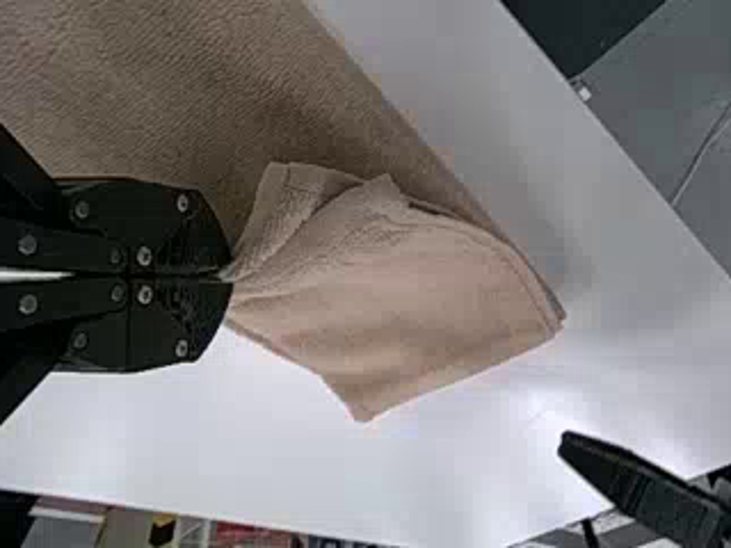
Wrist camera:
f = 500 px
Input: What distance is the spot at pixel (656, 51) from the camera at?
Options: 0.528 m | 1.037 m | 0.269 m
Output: 1.037 m
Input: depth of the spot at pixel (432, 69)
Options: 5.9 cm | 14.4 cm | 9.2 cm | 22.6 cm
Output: 22.6 cm
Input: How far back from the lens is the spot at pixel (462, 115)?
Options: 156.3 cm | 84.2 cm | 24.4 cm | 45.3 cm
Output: 24.4 cm
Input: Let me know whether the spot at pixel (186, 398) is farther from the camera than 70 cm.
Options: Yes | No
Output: No
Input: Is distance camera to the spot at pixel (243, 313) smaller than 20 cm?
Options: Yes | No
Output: No
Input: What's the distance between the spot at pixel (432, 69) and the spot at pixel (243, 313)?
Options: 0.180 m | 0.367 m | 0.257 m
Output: 0.180 m
